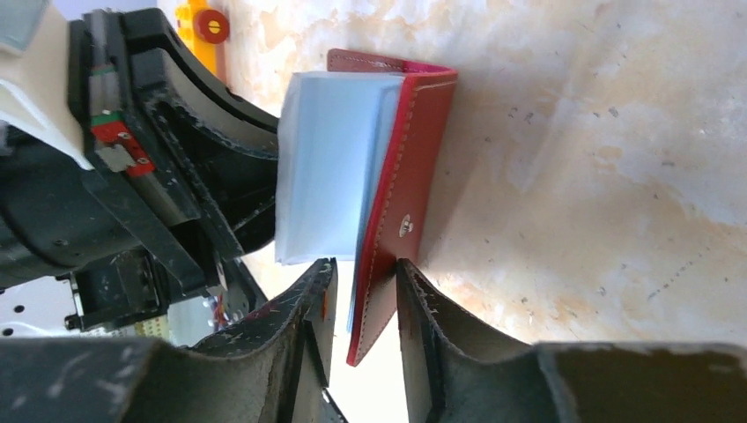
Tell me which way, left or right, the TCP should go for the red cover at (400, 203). right
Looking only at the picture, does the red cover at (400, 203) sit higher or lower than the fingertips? higher
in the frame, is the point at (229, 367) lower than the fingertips yes
